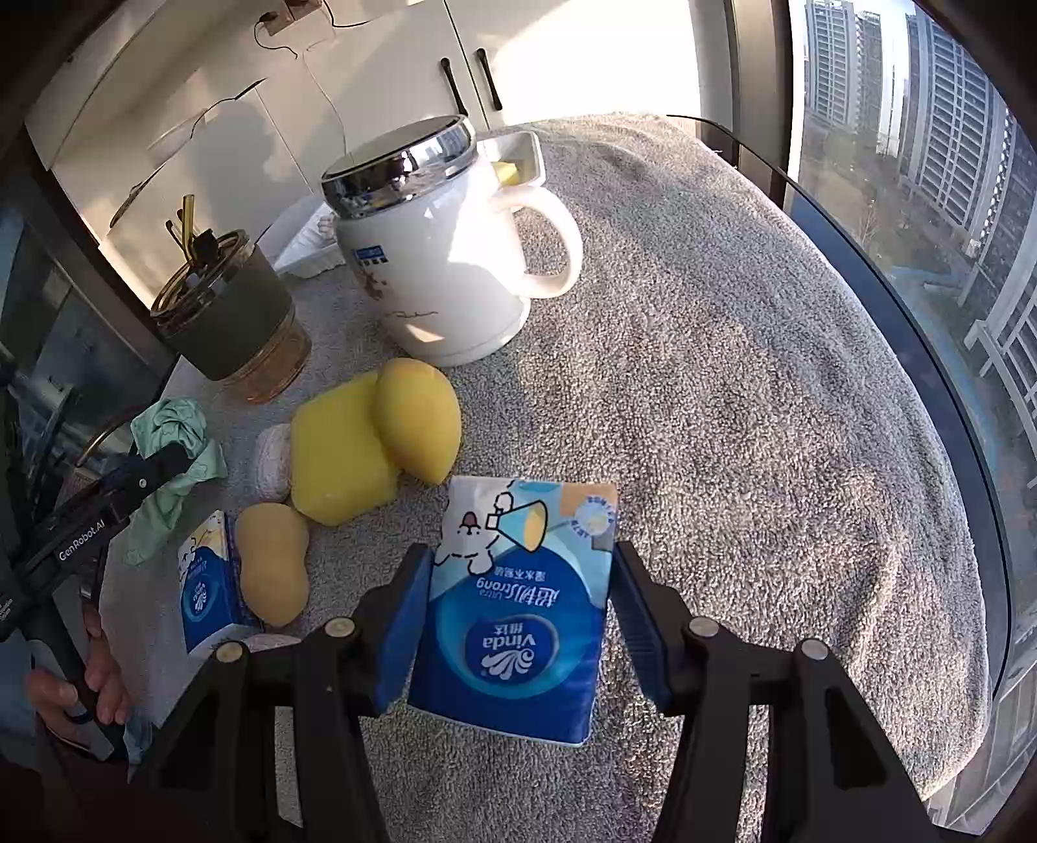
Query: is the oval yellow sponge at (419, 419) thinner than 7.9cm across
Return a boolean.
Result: true
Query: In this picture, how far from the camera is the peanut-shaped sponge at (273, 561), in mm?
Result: About 148mm from the camera.
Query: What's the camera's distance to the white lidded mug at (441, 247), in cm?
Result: Approximately 15.4cm.
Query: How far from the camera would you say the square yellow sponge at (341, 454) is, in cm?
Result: It's about 17.1cm away.
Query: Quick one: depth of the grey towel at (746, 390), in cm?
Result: That's 16.7cm.
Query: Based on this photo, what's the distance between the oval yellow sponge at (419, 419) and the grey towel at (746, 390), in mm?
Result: I'd say 151mm.
